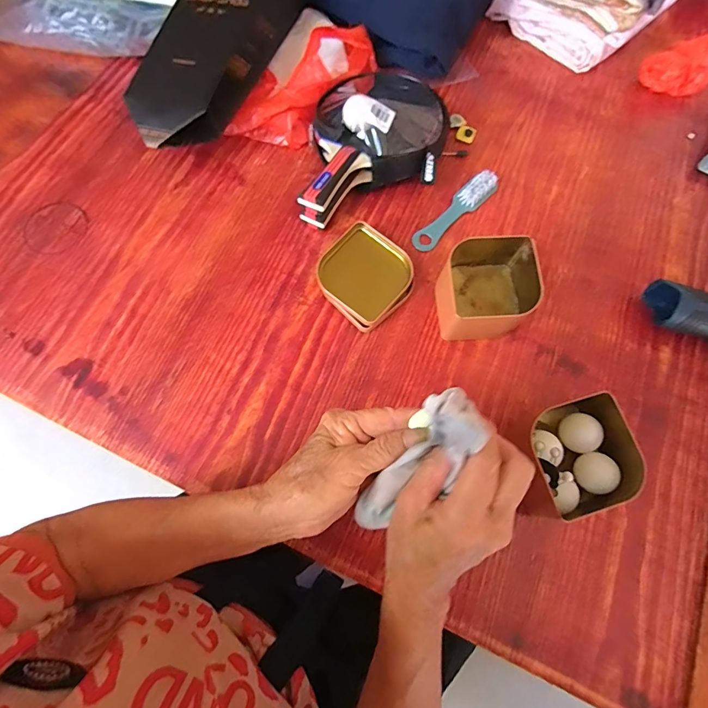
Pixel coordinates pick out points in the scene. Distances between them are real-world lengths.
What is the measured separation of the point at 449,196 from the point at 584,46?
325 mm

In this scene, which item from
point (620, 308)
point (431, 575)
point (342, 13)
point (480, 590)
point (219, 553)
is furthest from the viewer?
point (342, 13)

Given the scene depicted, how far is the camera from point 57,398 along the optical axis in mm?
422

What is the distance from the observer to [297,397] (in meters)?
0.431

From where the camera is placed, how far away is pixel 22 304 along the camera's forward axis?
0.456 metres

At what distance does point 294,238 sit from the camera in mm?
495

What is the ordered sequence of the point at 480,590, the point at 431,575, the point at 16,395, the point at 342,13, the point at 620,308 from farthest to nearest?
the point at 342,13 > the point at 620,308 > the point at 16,395 > the point at 480,590 > the point at 431,575

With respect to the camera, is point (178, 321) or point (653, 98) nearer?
point (178, 321)

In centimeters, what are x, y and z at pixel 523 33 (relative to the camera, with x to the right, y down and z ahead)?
(26.6, -50.4, 62.8)

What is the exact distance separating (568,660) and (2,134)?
88.6 cm

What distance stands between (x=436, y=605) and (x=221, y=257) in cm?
41.7

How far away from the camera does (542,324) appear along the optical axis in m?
0.467

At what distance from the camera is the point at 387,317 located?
1.519ft

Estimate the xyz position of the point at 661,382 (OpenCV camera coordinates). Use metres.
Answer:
(0.344, 0.032, 0.446)

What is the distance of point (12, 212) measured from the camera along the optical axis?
493 millimetres

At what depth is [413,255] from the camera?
0.494 metres

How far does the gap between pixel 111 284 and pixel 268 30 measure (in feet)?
1.303

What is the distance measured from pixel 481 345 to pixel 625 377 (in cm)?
16.3

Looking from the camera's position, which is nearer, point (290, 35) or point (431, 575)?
point (431, 575)

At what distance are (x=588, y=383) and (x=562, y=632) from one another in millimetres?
247

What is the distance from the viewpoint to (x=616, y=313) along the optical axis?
0.474 m

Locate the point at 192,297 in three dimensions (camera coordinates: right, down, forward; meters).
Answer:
(-0.188, -0.066, 0.466)

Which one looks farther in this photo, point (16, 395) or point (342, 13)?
point (342, 13)
